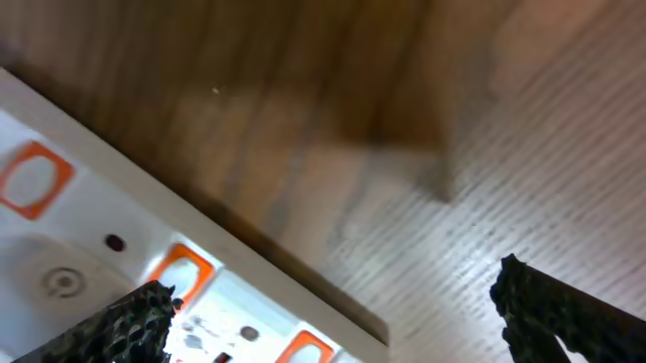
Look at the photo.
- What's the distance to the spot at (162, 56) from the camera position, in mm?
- about 105 mm
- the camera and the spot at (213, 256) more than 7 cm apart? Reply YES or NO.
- YES
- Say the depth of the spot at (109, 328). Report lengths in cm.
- about 7.1 cm
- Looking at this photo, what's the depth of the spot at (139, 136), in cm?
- about 11.5 cm
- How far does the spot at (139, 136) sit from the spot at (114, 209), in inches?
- about 1.1 in
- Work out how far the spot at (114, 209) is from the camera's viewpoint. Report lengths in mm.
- about 104 mm
